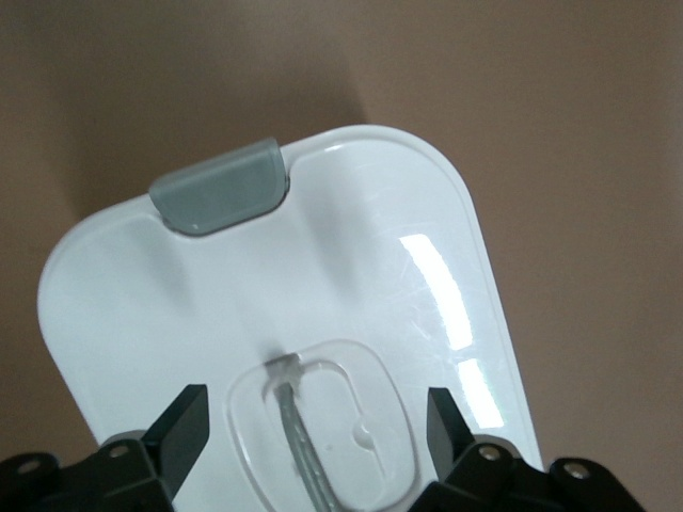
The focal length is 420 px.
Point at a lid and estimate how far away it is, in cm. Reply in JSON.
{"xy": [361, 277], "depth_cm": 23.2}
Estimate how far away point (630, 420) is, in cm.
42.7
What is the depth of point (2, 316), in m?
0.350
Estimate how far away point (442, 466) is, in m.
0.126
